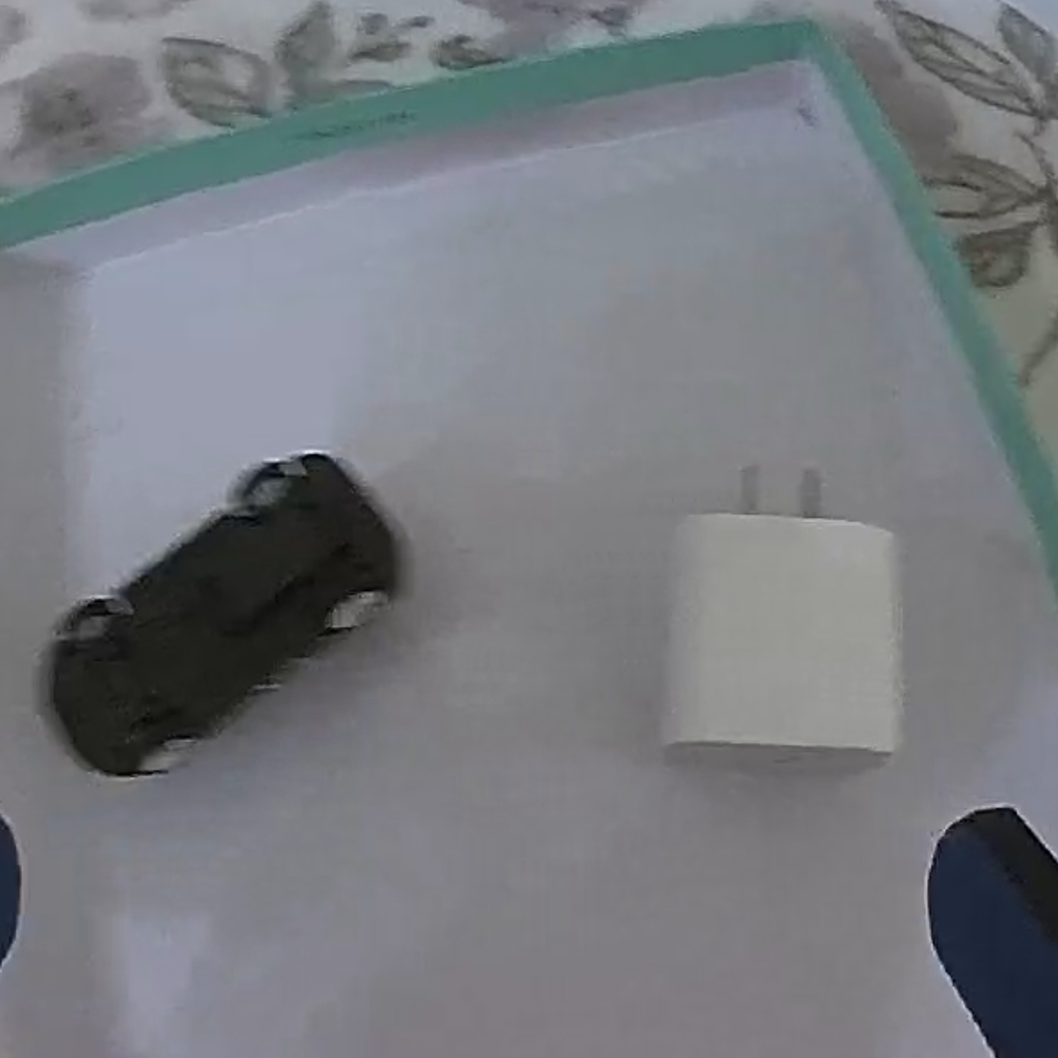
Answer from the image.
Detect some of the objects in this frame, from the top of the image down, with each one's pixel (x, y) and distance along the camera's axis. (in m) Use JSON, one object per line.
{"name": "black toy car", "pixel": [299, 556], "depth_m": 0.201}
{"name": "white power adapter", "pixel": [785, 633], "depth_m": 0.183}

